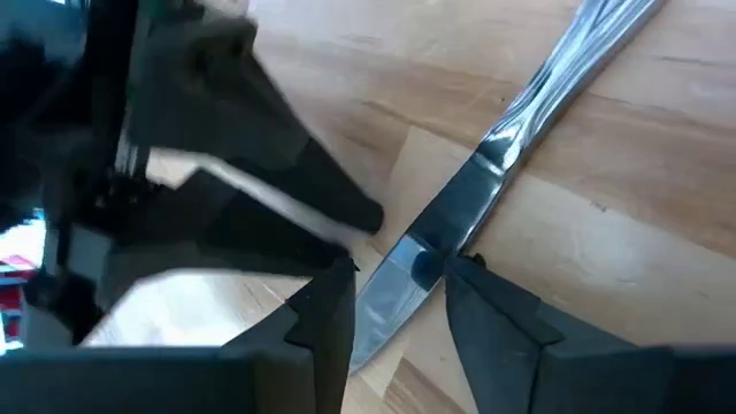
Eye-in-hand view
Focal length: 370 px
how much do we translate the arm in the plane normal to the approach direction to target the slim shiny knife located at (x=610, y=18)
=> 44 millimeters right; 68 millimeters up
